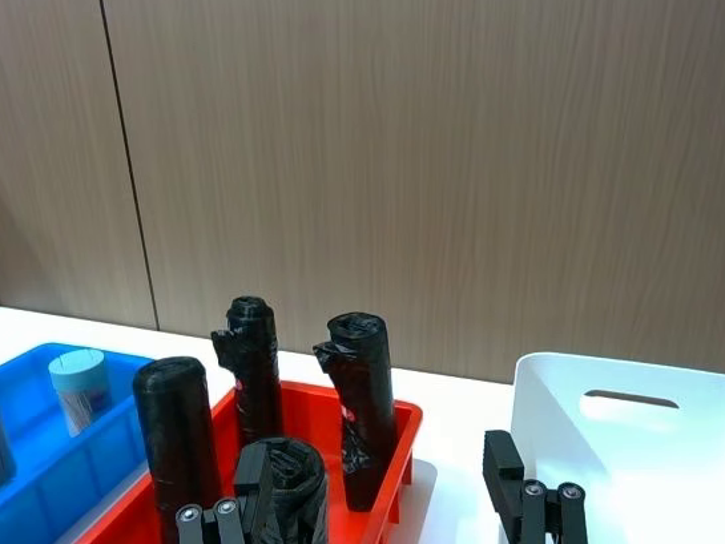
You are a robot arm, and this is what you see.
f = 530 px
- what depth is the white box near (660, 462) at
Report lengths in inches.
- Depth: 17.1 in.
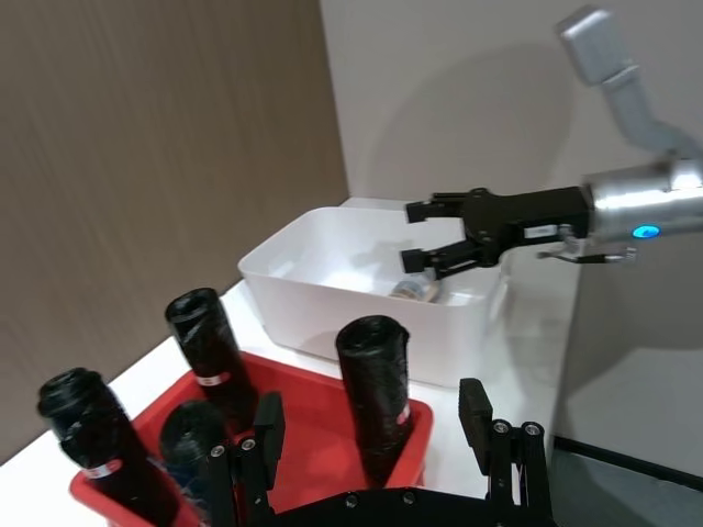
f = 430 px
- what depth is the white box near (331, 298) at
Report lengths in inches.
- Depth: 17.7 in.
